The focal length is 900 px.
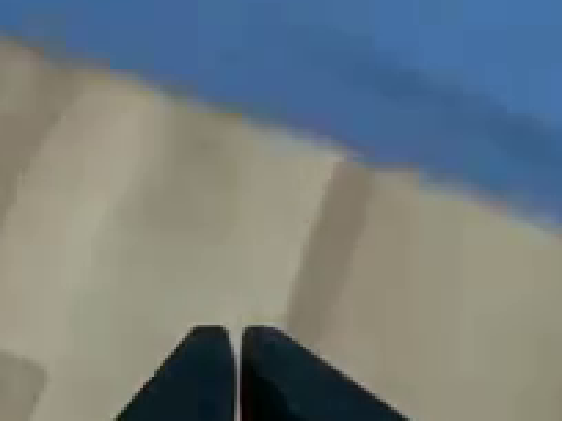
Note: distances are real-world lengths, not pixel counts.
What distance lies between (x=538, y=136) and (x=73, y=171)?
0.101 metres

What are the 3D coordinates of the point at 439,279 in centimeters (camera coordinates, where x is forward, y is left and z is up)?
(19.4, -3.2, -1.5)

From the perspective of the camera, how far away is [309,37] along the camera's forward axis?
0.201 m

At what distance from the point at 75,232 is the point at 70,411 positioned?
0.037 meters

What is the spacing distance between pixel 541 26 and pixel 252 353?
0.459ft

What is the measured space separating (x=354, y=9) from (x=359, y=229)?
0.163 ft

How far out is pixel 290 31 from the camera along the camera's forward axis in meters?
0.200

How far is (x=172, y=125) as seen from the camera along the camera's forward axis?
0.633ft

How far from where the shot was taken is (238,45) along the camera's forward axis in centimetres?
19.8

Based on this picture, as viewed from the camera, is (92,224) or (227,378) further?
(92,224)

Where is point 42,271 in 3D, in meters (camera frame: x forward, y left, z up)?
(0.183, 0.050, -0.013)

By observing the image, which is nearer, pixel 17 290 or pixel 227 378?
pixel 227 378

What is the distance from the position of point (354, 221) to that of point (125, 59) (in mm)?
61

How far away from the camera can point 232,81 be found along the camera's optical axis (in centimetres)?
19.7

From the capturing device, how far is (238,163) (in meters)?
0.193

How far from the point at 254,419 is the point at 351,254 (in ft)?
0.350

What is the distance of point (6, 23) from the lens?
192 mm

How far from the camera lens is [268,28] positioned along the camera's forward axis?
0.656 ft

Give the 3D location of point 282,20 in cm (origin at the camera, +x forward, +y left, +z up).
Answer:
(20.1, 0.0, 4.2)

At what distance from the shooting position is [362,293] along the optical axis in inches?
7.54
